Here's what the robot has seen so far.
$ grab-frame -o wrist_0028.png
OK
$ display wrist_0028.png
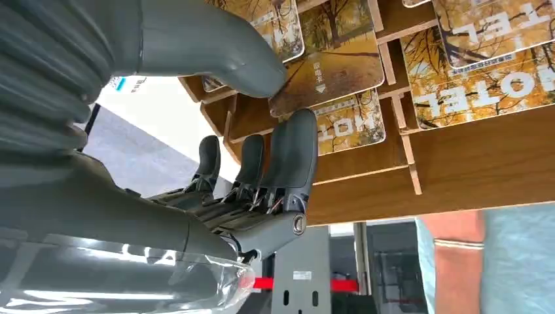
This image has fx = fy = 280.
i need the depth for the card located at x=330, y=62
Maybe 13.2 cm.
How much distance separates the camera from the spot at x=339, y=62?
About 13.0 cm from the camera.
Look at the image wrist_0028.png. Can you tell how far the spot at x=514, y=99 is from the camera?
About 11.3 cm.
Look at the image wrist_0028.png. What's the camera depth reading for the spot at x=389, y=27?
The depth is 12.8 cm.
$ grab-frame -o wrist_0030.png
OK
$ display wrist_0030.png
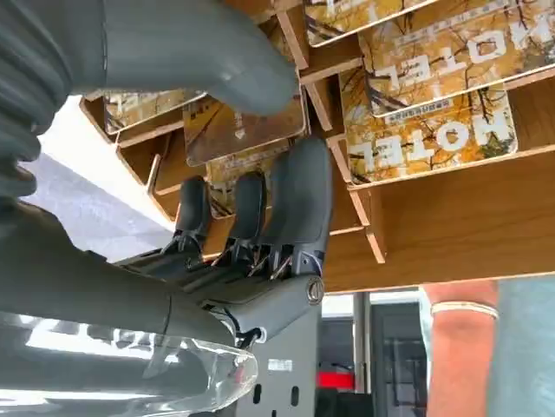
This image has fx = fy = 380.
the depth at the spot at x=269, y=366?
Roughly 106.0 cm.
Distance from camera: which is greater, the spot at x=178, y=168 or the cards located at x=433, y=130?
The spot at x=178, y=168 is further away.
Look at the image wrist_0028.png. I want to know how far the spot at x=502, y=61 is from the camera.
Depth: 11.7 cm.
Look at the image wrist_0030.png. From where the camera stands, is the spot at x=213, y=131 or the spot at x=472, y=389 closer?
Closer: the spot at x=213, y=131
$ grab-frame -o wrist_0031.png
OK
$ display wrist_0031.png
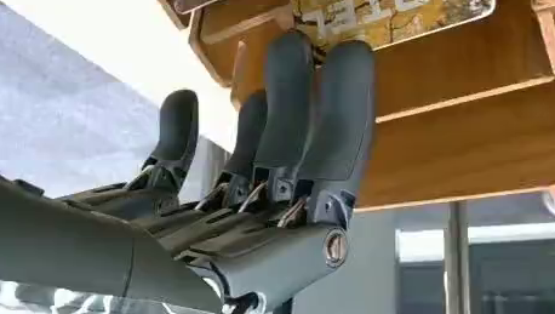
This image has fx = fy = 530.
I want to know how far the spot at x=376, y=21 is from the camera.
Looks like 13.5 cm.
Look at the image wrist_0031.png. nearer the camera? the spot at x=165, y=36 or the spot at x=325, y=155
The spot at x=325, y=155 is closest.
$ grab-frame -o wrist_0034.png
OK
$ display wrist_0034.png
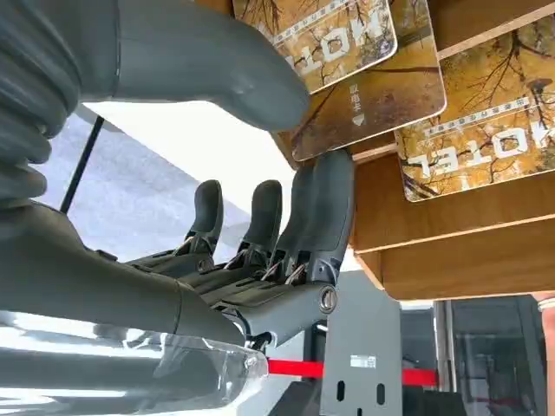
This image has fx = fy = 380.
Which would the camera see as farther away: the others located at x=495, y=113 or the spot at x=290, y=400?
The spot at x=290, y=400 is more distant.
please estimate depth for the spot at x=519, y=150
Estimated at 11.2 cm.
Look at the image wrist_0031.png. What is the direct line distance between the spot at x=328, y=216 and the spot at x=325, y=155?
Roughly 1.5 cm in a straight line.
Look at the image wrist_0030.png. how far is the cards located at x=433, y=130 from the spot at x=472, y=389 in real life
Roughly 38.2 cm.
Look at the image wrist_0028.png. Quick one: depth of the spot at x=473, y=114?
Close to 12.0 cm.
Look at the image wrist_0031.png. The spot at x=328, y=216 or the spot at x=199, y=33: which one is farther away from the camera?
Looks like the spot at x=199, y=33.
